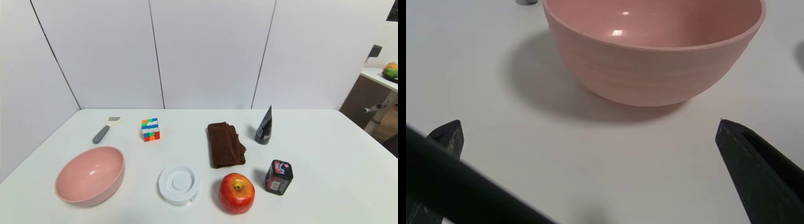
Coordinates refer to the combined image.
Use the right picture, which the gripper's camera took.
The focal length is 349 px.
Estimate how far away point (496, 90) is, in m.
0.29
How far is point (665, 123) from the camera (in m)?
0.26
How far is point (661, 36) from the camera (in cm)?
30.9
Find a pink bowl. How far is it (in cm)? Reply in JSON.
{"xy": [653, 31], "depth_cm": 31.0}
